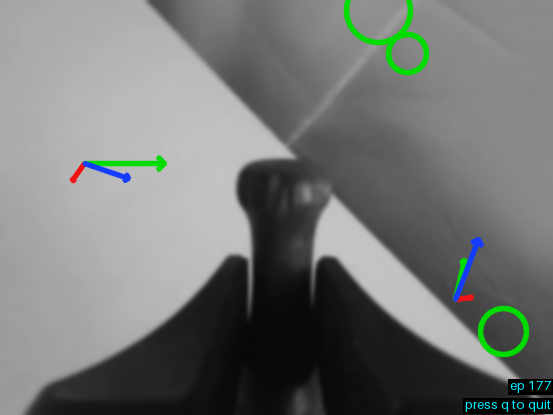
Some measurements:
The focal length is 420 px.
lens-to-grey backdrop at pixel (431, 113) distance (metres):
0.372
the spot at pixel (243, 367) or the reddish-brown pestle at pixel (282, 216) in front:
spot at pixel (243, 367)
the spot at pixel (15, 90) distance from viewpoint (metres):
0.356
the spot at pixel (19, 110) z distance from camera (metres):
0.350
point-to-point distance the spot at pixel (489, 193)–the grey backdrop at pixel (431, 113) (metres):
0.093
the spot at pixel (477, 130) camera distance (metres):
0.358
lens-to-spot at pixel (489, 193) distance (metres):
0.391
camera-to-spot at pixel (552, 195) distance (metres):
0.358
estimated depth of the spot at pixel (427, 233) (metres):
0.466
